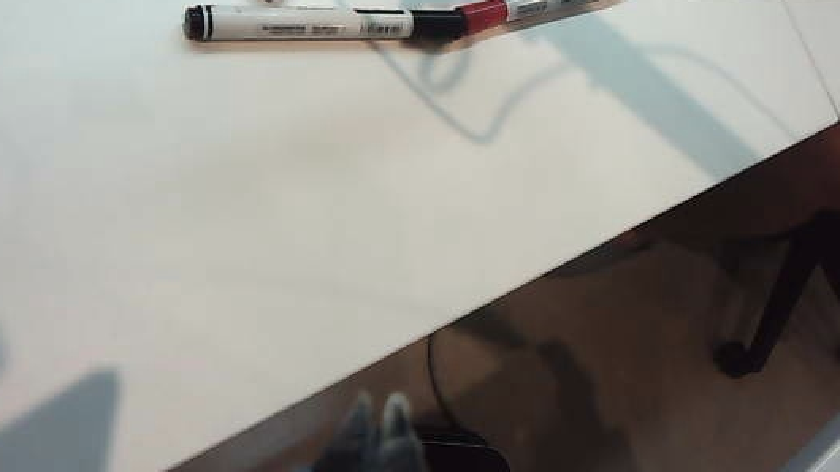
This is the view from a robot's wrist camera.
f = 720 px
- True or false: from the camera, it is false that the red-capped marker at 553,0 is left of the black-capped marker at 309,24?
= true
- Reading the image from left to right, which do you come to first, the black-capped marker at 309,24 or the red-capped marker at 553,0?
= the black-capped marker
